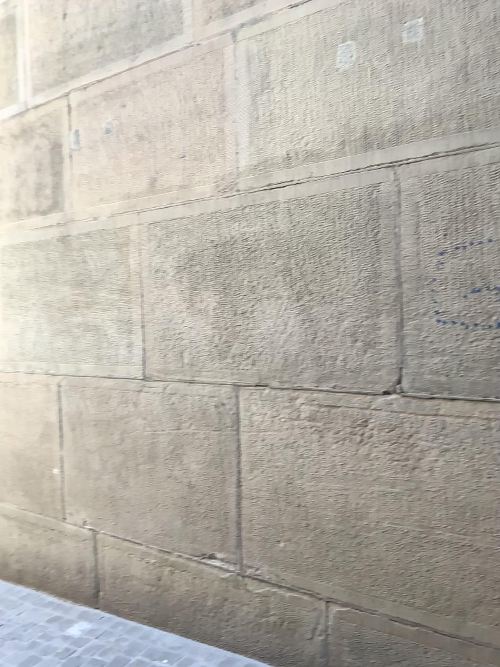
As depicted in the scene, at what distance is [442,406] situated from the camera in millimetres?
2086

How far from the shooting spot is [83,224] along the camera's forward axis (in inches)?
127

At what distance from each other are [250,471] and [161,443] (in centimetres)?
57

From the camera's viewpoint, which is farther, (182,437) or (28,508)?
(28,508)

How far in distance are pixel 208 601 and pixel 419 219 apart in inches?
82.4

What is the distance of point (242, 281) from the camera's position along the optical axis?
2.60m

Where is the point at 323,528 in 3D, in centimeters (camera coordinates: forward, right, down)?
(240, 31, 85)

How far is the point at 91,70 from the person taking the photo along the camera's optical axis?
3.14 metres

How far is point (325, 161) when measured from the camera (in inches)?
91.7

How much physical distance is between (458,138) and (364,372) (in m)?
0.95

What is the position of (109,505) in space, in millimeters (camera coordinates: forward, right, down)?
(3195, -814, 999)

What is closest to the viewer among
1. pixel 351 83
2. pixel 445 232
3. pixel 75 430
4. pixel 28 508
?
pixel 445 232

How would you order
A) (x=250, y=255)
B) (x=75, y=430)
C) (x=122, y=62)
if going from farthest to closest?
1. (x=75, y=430)
2. (x=122, y=62)
3. (x=250, y=255)

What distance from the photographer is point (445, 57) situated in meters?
2.03

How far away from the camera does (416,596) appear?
2170 mm

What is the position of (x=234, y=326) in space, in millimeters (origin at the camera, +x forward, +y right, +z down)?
(2639, -79, -28)

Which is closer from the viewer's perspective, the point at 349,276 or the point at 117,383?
the point at 349,276

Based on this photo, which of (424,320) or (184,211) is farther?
(184,211)

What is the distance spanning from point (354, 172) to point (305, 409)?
3.34 feet

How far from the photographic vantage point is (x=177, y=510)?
2.89 m

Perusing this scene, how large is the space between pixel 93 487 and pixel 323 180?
218 centimetres

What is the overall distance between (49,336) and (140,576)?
151 centimetres

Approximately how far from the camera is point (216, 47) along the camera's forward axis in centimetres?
264
